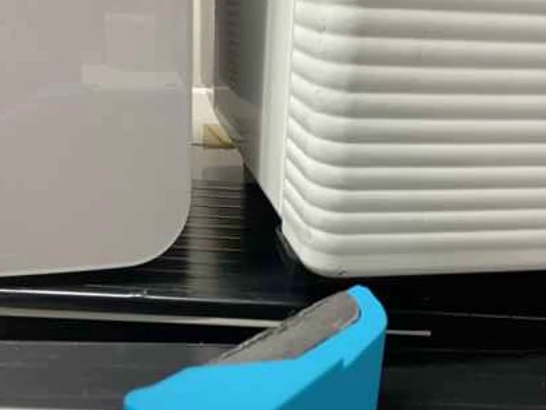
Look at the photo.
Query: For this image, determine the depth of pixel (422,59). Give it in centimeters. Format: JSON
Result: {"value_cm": 22.1}
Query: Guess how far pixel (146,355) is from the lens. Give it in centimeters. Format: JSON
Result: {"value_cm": 26.8}
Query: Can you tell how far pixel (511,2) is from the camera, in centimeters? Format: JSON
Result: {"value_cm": 21.7}
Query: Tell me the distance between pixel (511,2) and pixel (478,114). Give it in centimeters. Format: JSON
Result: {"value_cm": 4.1}
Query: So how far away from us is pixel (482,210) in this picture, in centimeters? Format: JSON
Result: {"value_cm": 25.0}
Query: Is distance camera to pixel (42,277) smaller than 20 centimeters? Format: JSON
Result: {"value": false}
